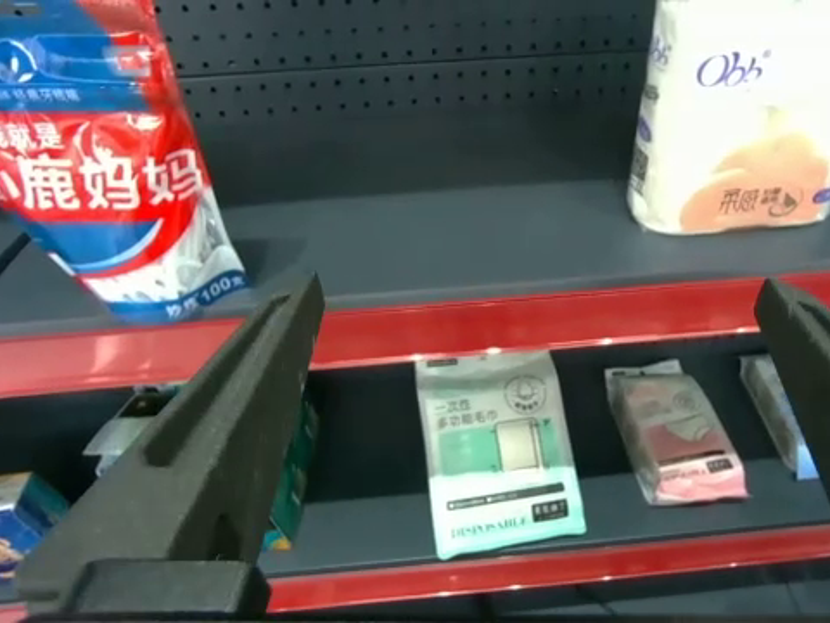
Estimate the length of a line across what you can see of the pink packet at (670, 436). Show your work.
Physical size ≈ 12.6 cm
Edge pixels: (628, 452), (719, 418)
Apparent size = √((719 − 628)² + (452 − 418)²) = 97 px
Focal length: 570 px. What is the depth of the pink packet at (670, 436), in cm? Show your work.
Distance = focal length × physical size / apparent size = 570 × 12.6 / 97 = 74.0 cm
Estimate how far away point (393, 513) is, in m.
0.73
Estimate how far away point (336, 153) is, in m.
0.56
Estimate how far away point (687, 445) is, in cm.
71.7
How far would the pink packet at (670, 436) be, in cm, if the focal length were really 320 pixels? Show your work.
Distance = focal length × physical size / apparent size = 320 × 12.6 / 97 = 41.6 cm
